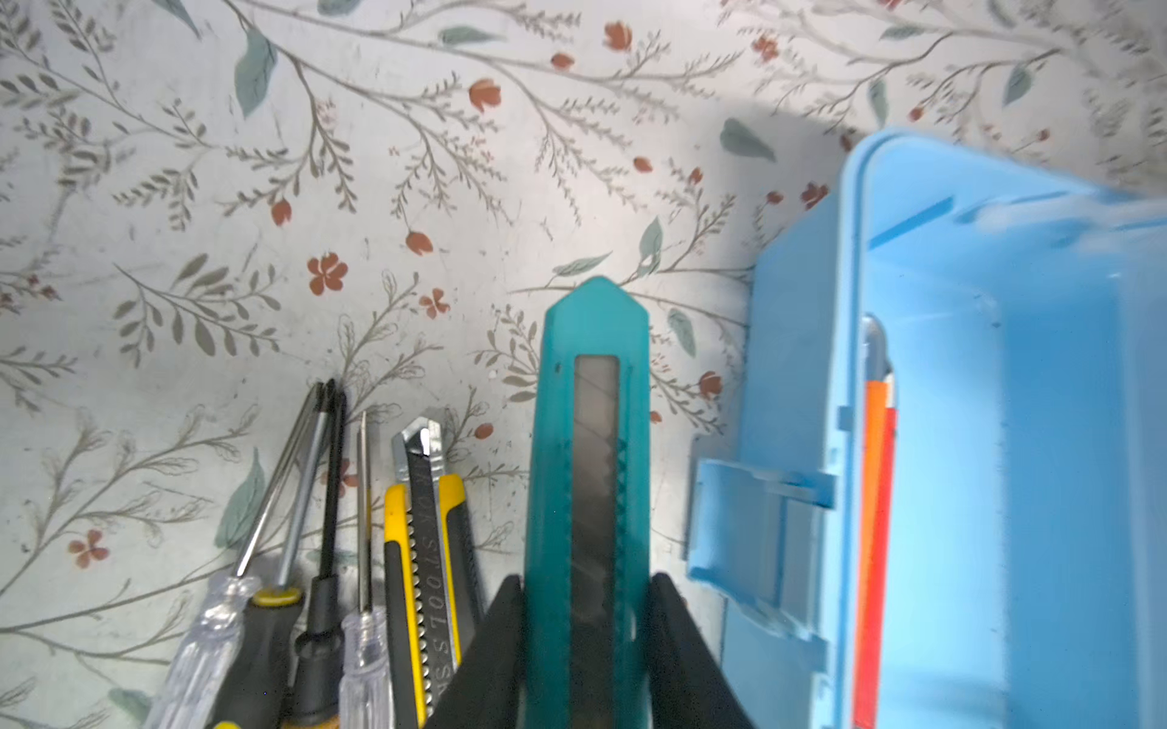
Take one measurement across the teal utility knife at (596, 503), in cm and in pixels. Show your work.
Actual size ≈ 2.5 cm
Edges: (529, 503), (649, 503)
Size in pixels = 649 - 529 = 120 px
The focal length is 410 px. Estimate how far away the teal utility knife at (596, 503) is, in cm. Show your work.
Distance from the camera = focal length × actual size / size in pixels = 410 × 2.5 / 120 = 8.5 cm
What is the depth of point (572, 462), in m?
0.09
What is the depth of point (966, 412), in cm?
20.7
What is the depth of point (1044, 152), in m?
0.24
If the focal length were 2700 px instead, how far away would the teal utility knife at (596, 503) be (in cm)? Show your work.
Distance from the camera = focal length × actual size / size in pixels = 2700 × 2.5 / 120 = 56.2 cm
